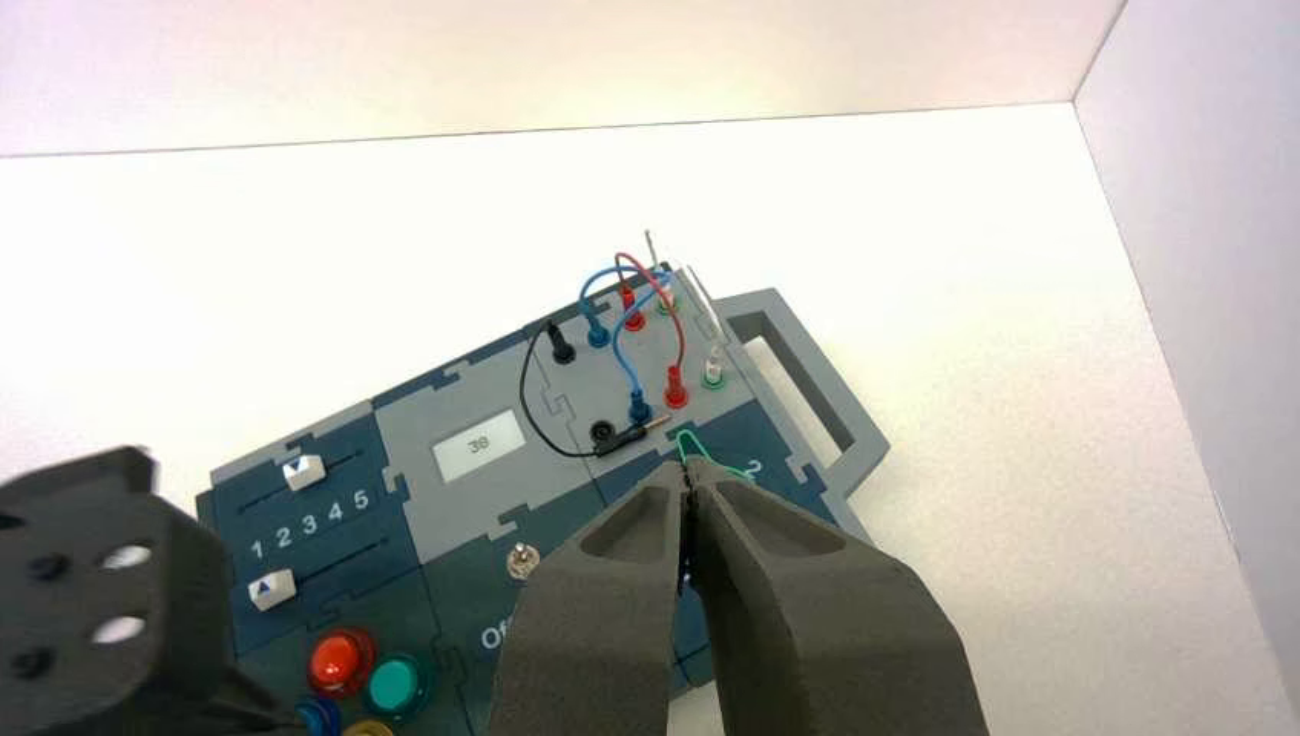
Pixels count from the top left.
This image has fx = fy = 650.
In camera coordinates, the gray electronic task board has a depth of 34 cm.
